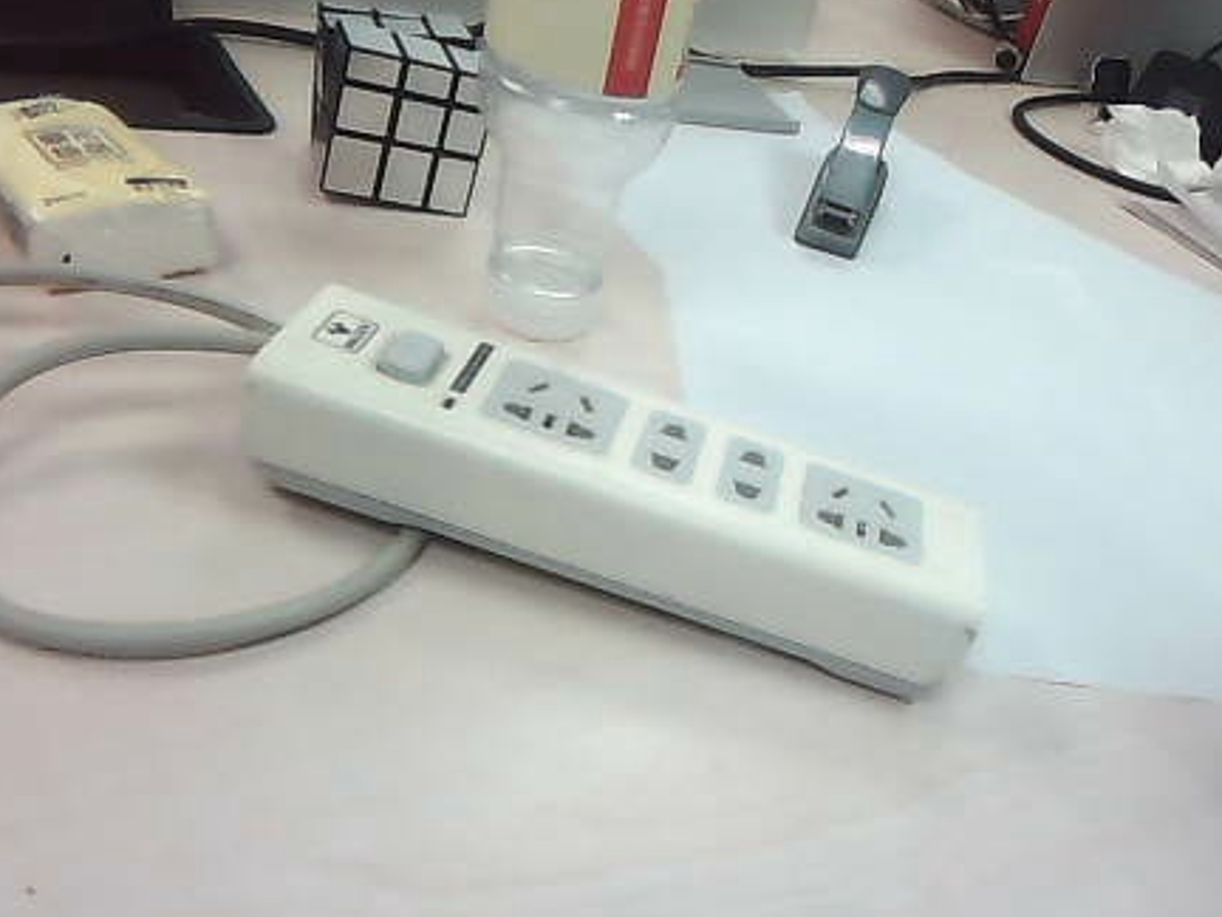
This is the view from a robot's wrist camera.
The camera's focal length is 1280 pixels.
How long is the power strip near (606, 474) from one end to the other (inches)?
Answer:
Around 7.6 in, longest side.
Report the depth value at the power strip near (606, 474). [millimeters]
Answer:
That's 323 mm.
